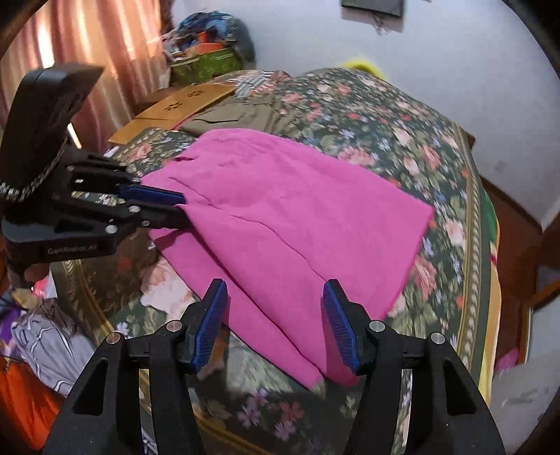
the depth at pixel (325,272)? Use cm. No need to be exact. 15
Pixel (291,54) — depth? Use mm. 1223
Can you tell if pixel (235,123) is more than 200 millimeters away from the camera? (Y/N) Y
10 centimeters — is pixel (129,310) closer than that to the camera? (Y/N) N
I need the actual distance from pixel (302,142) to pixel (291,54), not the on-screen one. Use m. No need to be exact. 1.47
